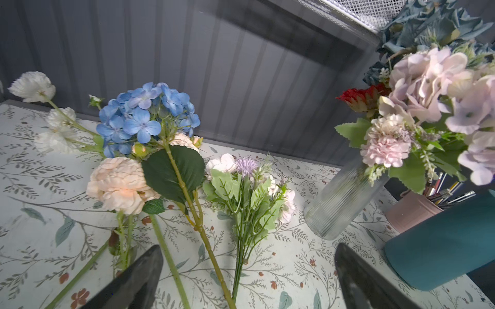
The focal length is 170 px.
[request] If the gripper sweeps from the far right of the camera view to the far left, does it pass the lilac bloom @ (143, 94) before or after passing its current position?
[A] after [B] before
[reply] A
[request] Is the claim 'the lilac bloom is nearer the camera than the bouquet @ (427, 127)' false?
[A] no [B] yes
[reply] B
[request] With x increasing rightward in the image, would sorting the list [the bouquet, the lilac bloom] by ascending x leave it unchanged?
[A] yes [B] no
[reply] B
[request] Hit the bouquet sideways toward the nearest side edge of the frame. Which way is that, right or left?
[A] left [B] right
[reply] B
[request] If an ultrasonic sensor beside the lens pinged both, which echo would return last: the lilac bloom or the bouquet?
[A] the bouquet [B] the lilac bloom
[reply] B
